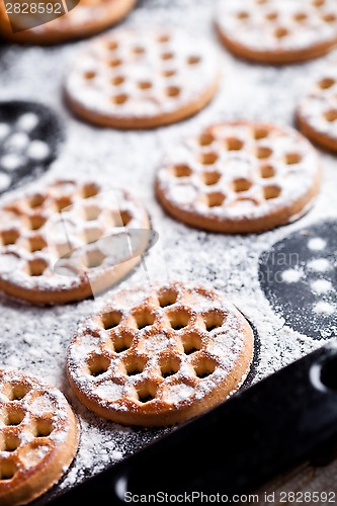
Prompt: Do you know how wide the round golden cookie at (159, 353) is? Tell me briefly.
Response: Around 6.4 cm, I'd say.

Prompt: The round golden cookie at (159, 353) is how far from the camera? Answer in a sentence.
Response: That's 40.0 cm.

